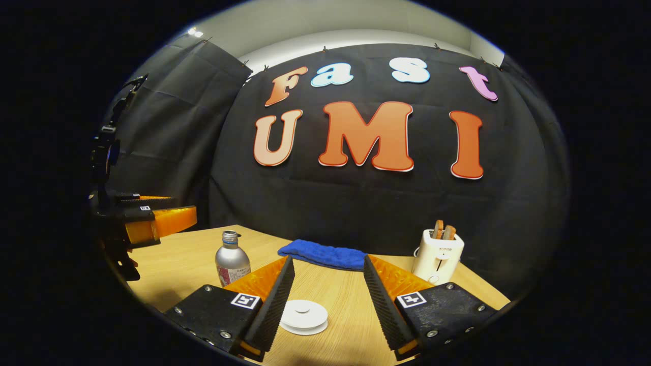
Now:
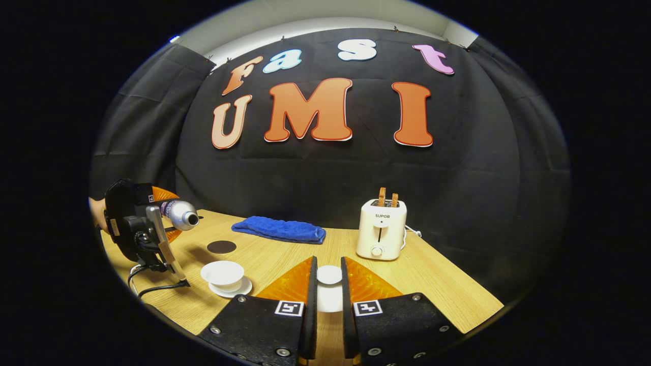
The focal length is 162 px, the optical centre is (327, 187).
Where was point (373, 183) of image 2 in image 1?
[427, 213]
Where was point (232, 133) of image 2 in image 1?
[279, 150]
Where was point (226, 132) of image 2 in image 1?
[271, 148]
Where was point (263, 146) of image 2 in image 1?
[316, 168]
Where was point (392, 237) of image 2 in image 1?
[449, 267]
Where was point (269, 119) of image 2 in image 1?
[325, 140]
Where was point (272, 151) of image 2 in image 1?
[325, 175]
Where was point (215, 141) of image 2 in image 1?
[258, 156]
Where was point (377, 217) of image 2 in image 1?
[440, 250]
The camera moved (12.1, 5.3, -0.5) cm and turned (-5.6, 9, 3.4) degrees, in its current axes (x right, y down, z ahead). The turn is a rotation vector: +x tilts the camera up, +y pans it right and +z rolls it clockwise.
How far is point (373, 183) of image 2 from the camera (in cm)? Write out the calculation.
Match in image 1: (427, 213)
Lens distortion: too large to triangulate
Depth ≈ 56.2 cm
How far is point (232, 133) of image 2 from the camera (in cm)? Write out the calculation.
Match in image 1: (279, 150)
Lens distortion: too large to triangulate
Depth ≈ 66.5 cm
